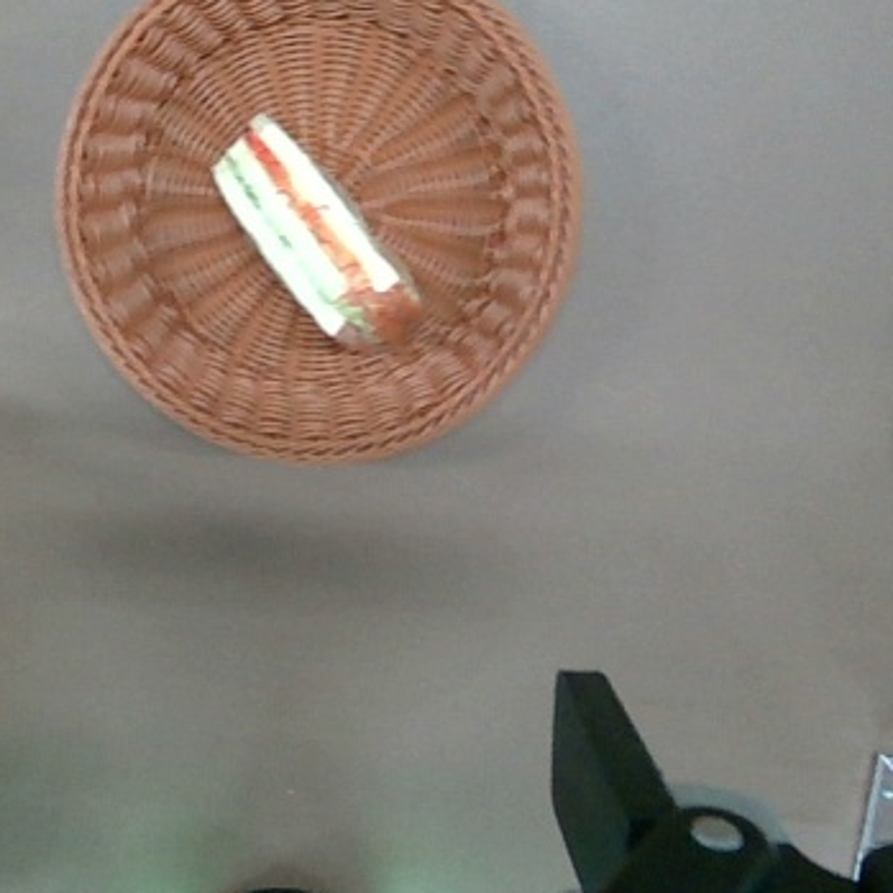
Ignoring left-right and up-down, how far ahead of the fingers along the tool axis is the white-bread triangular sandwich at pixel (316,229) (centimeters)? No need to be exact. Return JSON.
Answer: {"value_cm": 37}
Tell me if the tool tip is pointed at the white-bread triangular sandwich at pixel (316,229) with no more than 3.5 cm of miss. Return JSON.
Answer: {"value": false}
